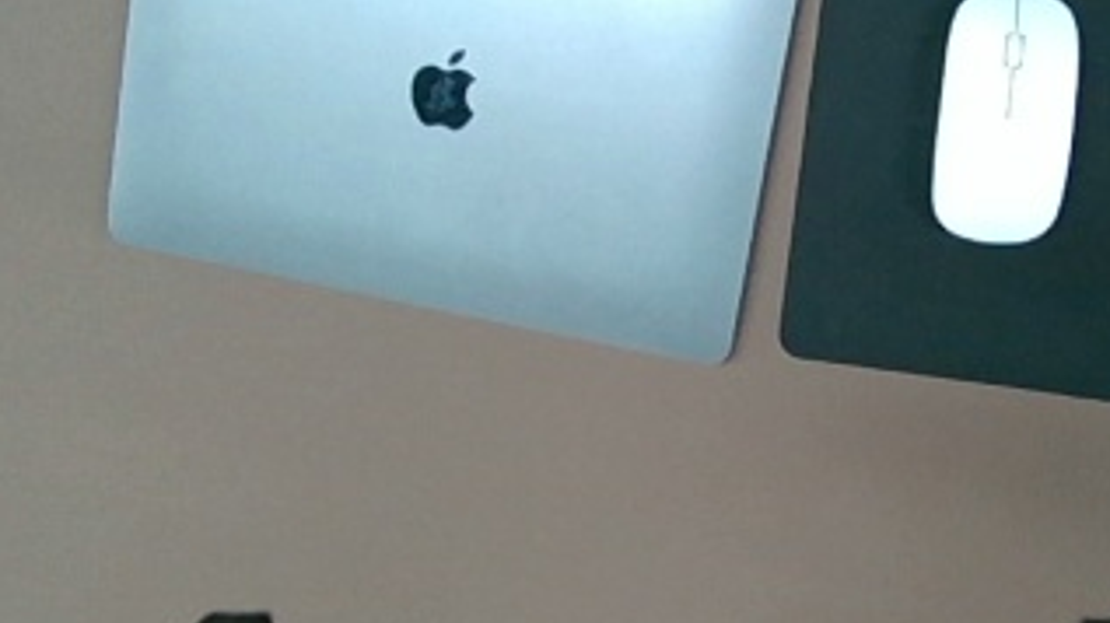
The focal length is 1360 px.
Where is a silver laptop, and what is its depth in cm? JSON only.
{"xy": [435, 75], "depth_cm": 62.0}
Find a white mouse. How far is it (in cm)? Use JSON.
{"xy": [1010, 54], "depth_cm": 58.7}
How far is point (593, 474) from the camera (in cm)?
64.9
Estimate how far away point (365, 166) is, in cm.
63.0
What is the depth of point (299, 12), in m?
0.622
